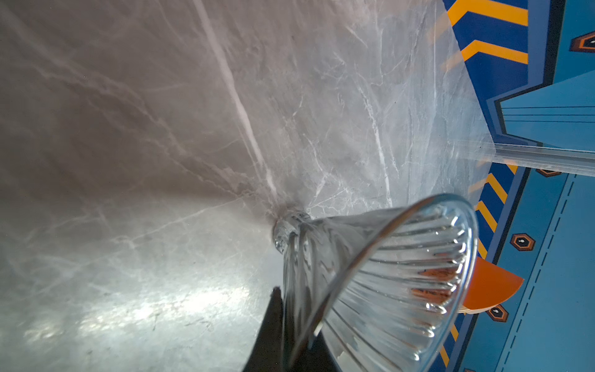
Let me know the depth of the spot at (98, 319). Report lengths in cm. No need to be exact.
It's about 9 cm away.
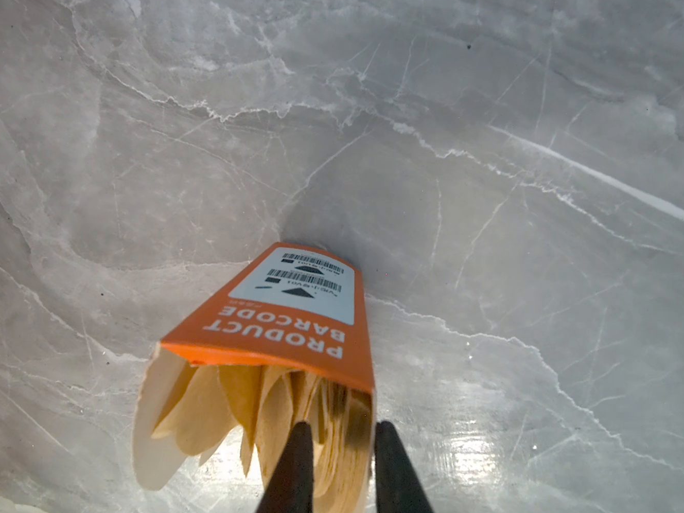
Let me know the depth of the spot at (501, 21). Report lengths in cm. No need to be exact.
It's about 17 cm away.
